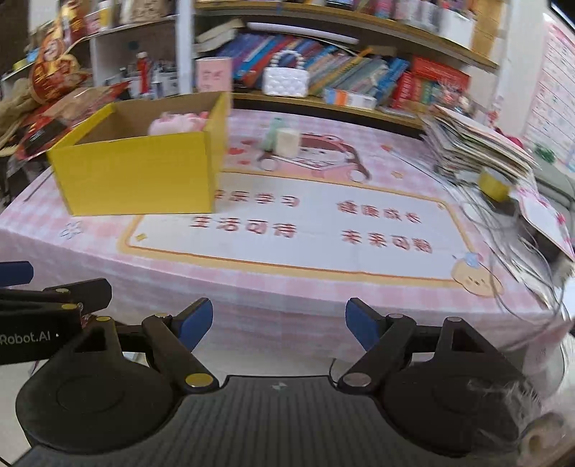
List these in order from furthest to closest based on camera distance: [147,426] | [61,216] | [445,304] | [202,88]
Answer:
[202,88]
[61,216]
[445,304]
[147,426]

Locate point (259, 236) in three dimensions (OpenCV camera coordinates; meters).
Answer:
(-0.022, -0.003, 0.336)

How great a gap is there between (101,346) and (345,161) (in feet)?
1.706

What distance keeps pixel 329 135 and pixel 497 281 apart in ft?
1.589

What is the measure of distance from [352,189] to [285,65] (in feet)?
1.613

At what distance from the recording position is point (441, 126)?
22.99 inches

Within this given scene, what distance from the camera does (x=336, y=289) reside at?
287 millimetres

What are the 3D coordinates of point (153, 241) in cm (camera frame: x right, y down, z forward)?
(-15.6, 0.3, 31.5)

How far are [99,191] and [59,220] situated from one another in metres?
0.113

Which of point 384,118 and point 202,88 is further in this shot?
point 384,118

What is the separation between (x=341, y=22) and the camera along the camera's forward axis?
58.2cm

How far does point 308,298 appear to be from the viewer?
0.277 metres

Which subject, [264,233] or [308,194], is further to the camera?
[308,194]

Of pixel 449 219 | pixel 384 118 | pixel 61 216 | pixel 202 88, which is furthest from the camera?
pixel 384 118

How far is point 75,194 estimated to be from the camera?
310 millimetres

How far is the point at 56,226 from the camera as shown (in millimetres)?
318

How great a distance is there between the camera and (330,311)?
0.279m

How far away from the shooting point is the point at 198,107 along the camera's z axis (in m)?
0.443

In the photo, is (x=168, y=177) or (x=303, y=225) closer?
(x=168, y=177)

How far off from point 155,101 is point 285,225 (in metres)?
0.349

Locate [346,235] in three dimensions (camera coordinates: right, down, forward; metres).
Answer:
(0.093, -0.004, 0.350)

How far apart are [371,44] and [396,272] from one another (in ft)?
2.480

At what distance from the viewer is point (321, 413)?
0.152 ft
